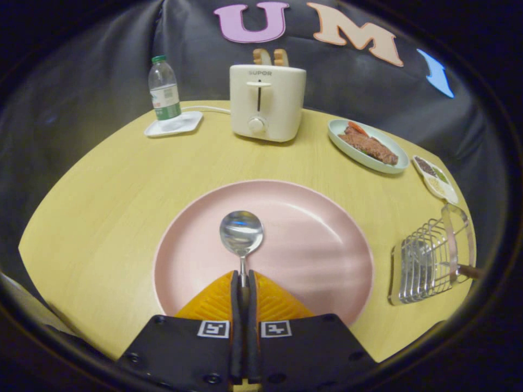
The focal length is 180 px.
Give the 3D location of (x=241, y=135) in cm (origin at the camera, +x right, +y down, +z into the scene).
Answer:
(-3.6, -13.3, 31.8)

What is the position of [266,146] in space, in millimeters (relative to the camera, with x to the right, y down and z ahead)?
(11, -106, 318)

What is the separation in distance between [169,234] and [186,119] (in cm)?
39.0

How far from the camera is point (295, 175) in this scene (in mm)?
267

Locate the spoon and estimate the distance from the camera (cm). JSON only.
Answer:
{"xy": [241, 233], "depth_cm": 17.5}

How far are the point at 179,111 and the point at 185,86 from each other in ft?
1.364

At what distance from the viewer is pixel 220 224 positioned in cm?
18.3

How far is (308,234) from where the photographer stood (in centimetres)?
18.6

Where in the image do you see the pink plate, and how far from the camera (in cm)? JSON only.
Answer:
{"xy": [320, 239], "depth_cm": 18.2}

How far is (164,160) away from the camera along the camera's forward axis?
0.277m

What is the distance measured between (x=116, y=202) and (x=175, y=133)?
8.61 inches

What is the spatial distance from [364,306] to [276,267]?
10.1cm

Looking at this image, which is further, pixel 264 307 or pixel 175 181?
pixel 175 181

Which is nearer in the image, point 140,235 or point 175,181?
point 140,235

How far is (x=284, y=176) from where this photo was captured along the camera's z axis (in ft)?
0.865

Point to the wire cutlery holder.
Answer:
[425, 261]

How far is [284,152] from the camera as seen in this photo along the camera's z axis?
0.308 m

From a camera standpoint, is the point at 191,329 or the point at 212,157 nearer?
the point at 191,329

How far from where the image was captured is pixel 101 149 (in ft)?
1.029

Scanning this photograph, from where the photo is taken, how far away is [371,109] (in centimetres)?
47.9
